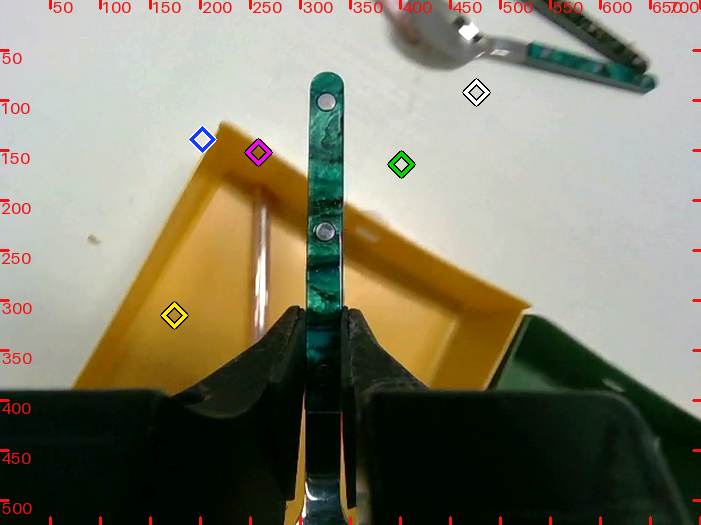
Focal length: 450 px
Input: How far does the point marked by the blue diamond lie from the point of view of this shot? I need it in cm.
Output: 26.1 centimeters.
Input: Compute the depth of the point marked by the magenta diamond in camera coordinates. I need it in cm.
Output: 20.8 centimeters.
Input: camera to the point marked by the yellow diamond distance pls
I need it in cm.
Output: 24.9 centimeters.
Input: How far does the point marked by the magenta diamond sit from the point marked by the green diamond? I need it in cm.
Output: 11.5 centimeters.
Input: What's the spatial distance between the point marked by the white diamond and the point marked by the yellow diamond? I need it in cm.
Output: 24.7 centimeters.
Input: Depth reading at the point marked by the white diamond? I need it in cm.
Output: 31.1 centimeters.
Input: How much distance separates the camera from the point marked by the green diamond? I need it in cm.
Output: 29.3 centimeters.
